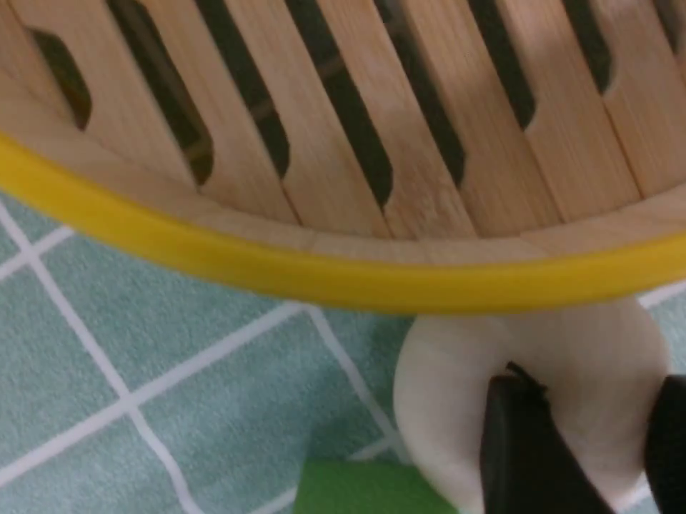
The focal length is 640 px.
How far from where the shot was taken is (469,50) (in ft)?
0.383

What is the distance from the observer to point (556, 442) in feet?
0.307

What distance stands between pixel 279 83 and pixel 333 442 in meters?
0.081

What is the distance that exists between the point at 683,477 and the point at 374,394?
65mm

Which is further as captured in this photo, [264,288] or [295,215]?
[295,215]

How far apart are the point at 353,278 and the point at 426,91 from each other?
0.054 meters

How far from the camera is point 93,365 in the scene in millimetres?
149

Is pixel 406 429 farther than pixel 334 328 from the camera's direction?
No

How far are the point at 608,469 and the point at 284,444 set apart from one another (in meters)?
0.071

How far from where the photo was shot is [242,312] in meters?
0.146

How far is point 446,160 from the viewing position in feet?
0.390

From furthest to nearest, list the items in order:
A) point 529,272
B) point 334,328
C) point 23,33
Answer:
point 334,328
point 23,33
point 529,272

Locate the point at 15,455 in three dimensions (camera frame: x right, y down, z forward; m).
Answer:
(-0.077, 0.047, 0.152)

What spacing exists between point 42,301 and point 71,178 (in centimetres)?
7.9

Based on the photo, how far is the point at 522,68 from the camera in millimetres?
116

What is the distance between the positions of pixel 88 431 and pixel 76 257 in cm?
4.1

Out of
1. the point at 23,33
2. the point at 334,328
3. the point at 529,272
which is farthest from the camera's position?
the point at 334,328

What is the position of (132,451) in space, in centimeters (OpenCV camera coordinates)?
(-4.9, 4.6, 15.1)

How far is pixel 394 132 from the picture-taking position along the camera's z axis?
0.119 m

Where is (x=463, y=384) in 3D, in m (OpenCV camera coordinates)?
(0.022, 0.023, 0.118)

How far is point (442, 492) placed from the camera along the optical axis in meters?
0.124

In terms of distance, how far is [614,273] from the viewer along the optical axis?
7.8cm

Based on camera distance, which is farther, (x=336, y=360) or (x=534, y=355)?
(x=336, y=360)
